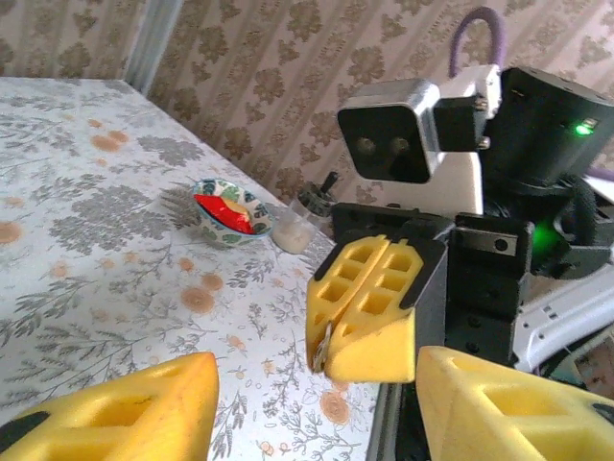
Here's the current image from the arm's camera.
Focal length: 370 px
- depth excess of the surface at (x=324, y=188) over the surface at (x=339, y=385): 0.128 m
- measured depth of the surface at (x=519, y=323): 0.412 m
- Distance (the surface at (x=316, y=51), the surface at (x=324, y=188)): 0.281 m
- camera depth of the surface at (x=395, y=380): 0.149 m
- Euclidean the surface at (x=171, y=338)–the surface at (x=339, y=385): 0.211 m
